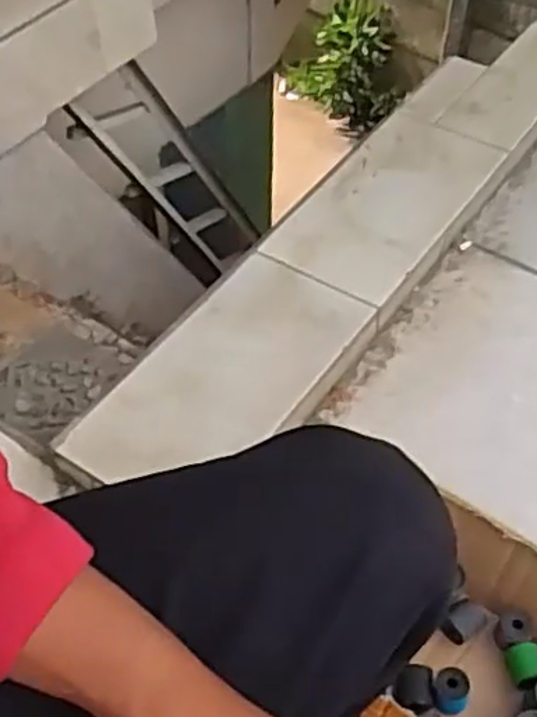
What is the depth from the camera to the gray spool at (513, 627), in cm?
86.2
